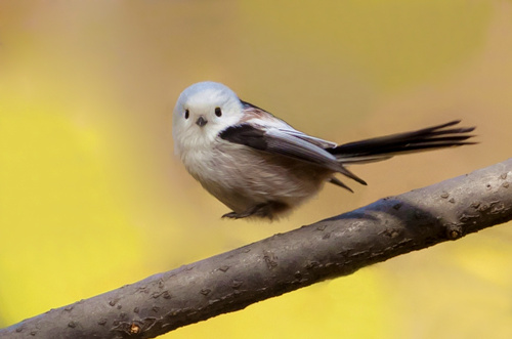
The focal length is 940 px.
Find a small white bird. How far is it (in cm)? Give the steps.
Pixel: (274, 152)
Opposite edges: (174, 145), (469, 143)
Apparent size = √((469 - 174)² + (145 - 143)²) = 295 px
Real size ≈ 11.2 cm
Distance from the camera = focal length · real size / apparent size = 940 · 11.2 / 295 = 35.7 cm
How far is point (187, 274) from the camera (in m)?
0.344
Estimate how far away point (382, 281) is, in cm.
45.7
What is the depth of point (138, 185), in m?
0.473
